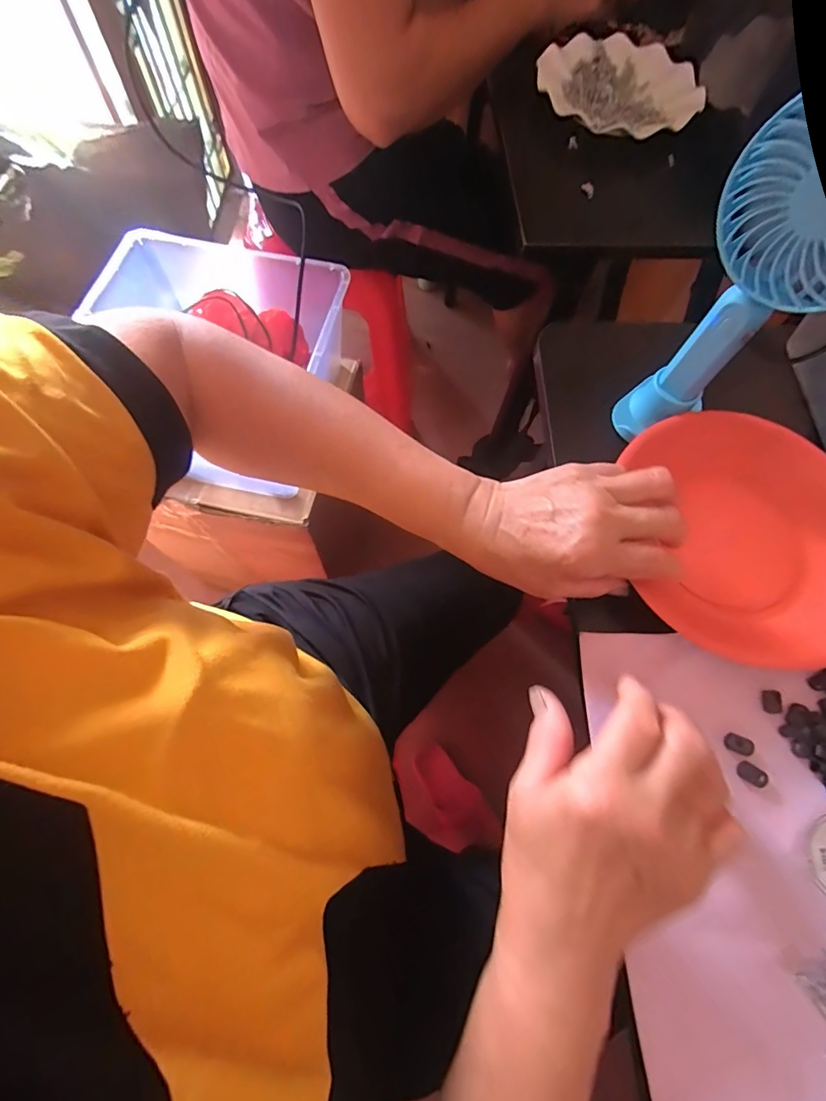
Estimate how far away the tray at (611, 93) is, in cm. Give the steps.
Opposite edges: (536, 73), (706, 96)
Real size ≈ 19.8 cm
Apparent size = sqrt((706 - 536)^2 + (96 - 73)^2) = 172 px
Focal length ≈ 460 px
Depth = focal length * real size / apparent size = 460 * 19.8 / 172 = 53.0 cm
